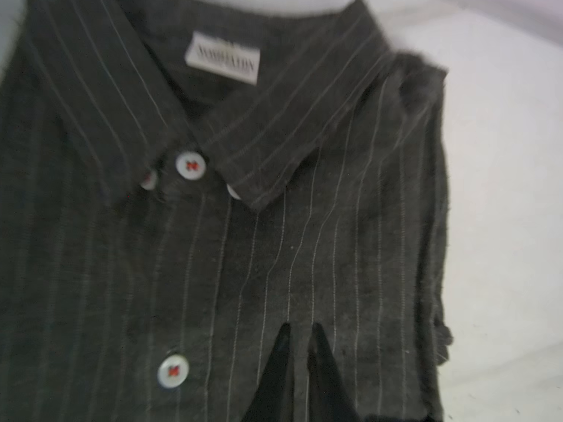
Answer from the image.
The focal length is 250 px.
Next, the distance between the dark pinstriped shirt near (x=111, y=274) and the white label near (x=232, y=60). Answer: Around 10.9 centimeters.
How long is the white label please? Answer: Around 3.4 centimeters.
